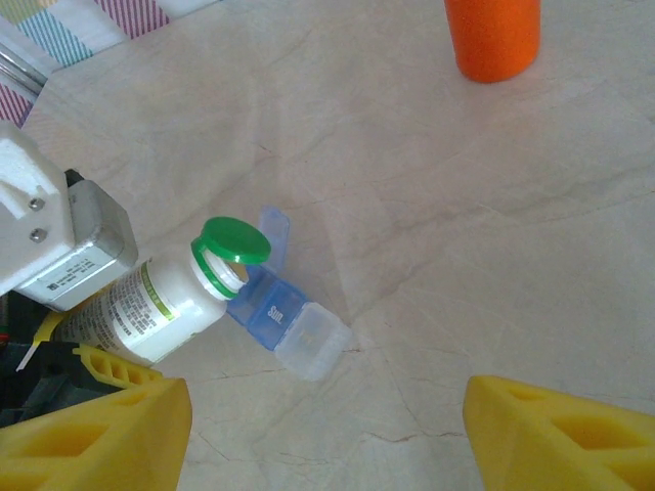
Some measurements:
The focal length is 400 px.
which direction should the gripper slide sideways so it gets farther from the bottle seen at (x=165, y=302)?
Answer:
right
Which way, right or left, must a person slide the orange container seen at (x=494, y=33) in this image to put it in line with the gripper?
Answer:
left
with the bottle as reference, is the orange container seen at (x=494, y=33) up or down in the image
Answer:
up
Does pushing the gripper 4 cm ahead make its fingertips undershoot the bottle? (Y/N)
Answer:
Y
